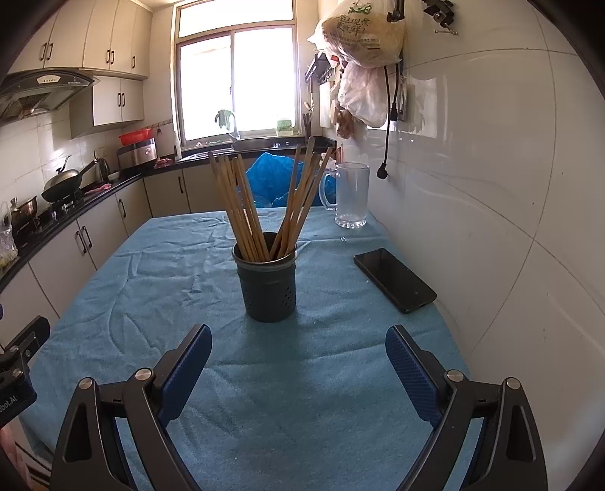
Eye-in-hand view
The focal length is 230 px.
Find the distance between the spot at (307,104) and the camera.
Options: 159cm | 759cm | 347cm | 1659cm
Answer: 159cm
Which of the spot at (159,413) or the spot at (271,103) is the shorter distance from the camera?
Options: the spot at (271,103) | the spot at (159,413)
Answer: the spot at (159,413)
Which of the spot at (191,415) and the spot at (206,102) is at the greater distance from the camera?
Options: the spot at (206,102) | the spot at (191,415)
Answer: the spot at (206,102)
Which is nearer to us in this shot, the spot at (301,258) or the spot at (216,291)?
Options: the spot at (216,291) | the spot at (301,258)
Answer: the spot at (216,291)
Next, the distance between the spot at (271,103) and the spot at (159,413).
Options: 224cm | 377cm
Answer: 224cm
